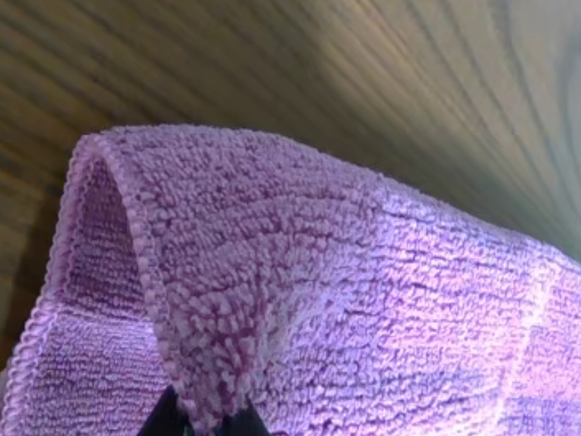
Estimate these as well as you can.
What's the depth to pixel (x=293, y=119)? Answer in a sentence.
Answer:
The depth of pixel (x=293, y=119) is 6.3in.
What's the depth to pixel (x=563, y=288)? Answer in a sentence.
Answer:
The depth of pixel (x=563, y=288) is 8.2in.
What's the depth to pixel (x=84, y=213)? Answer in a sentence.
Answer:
The depth of pixel (x=84, y=213) is 4.1in.
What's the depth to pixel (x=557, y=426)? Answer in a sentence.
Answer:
The depth of pixel (x=557, y=426) is 8.8in.
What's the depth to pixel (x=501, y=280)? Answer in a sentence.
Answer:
The depth of pixel (x=501, y=280) is 7.2in.
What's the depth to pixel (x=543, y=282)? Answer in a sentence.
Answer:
The depth of pixel (x=543, y=282) is 7.9in.
